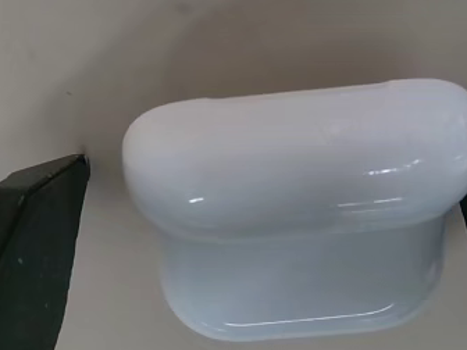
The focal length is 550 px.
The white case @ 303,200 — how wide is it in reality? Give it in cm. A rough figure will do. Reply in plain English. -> Width-wise, the white case @ 303,200 comes in at 4 cm.
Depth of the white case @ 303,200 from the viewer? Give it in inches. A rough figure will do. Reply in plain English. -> The range from the camera to the white case @ 303,200 is 3 in.
